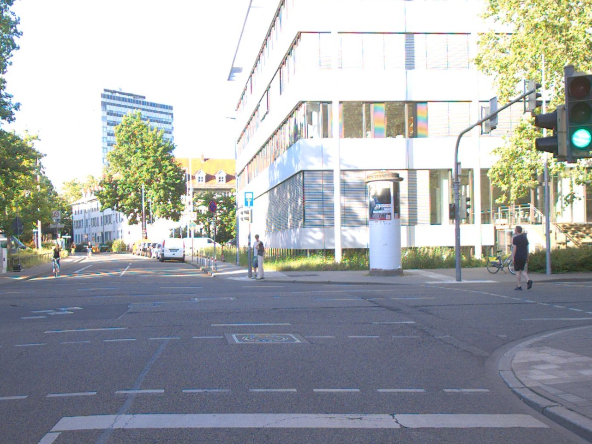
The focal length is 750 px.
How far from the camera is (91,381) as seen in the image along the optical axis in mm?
8268

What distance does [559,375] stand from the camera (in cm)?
867

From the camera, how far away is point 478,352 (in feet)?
34.3

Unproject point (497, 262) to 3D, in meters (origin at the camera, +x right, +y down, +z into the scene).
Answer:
(8.46, 1.63, 31.85)

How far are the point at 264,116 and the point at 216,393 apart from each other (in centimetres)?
5423

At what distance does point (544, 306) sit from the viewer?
16.5 m

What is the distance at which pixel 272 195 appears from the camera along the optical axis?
5582 cm

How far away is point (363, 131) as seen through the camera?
47.9 m

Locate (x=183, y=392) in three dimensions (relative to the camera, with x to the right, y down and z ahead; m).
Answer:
(-1.16, 1.67, 7.57)

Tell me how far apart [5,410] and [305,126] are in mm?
36448

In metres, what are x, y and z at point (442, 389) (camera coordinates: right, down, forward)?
(1.57, 1.71, 8.05)

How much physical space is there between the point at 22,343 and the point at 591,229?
34.4 m

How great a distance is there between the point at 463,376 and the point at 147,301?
1184 centimetres

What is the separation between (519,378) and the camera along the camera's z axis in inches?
339

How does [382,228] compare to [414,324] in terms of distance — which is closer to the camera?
[414,324]

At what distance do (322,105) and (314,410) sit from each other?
41.6 metres

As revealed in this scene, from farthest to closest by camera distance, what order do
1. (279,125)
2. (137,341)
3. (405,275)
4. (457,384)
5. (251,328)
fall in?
(279,125)
(405,275)
(251,328)
(137,341)
(457,384)

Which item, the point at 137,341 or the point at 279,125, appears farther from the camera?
the point at 279,125

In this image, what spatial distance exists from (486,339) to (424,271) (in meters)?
21.1

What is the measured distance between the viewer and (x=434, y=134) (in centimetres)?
4363

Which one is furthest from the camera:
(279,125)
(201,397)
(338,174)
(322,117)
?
(279,125)

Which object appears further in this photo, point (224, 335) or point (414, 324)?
point (414, 324)

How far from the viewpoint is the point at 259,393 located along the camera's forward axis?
25.0 ft
